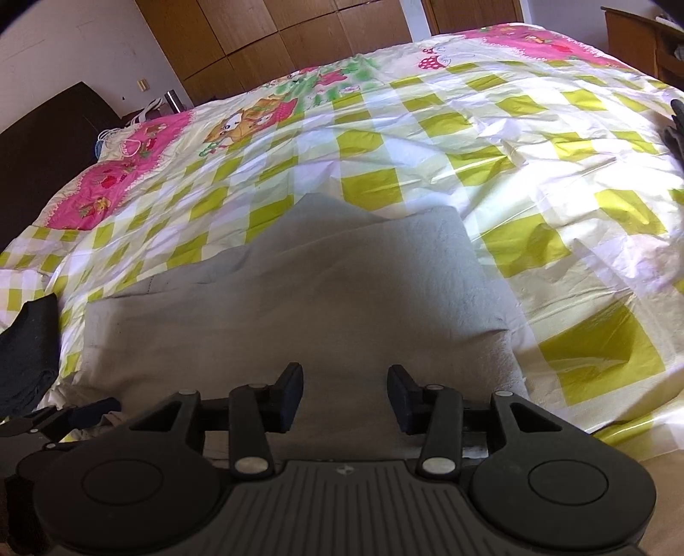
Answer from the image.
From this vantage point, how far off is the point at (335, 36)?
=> About 164.0 cm
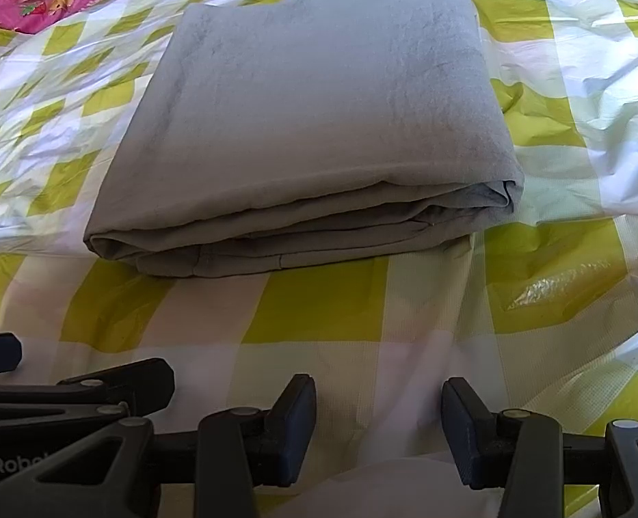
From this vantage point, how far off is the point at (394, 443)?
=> About 15.3 cm
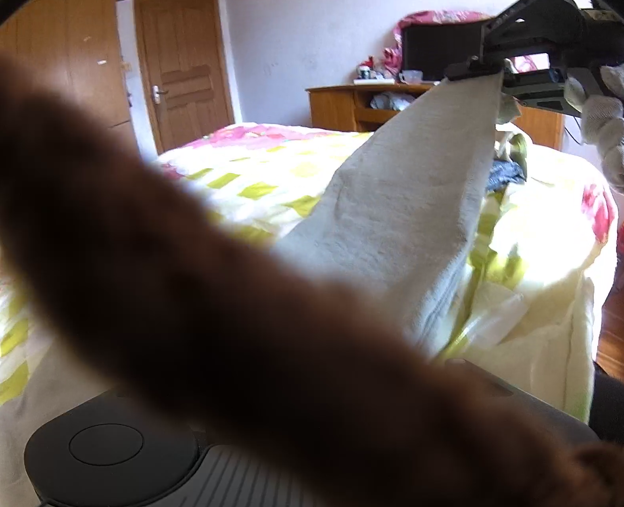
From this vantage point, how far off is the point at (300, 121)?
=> About 241.9 cm
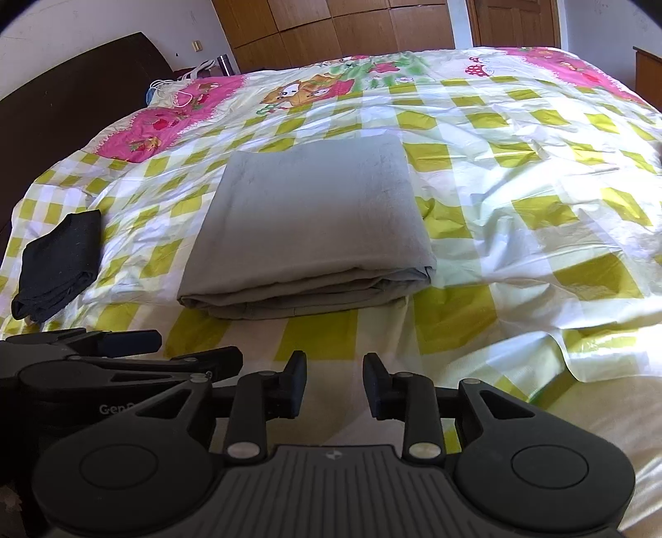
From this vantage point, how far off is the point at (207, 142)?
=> About 60.7 cm
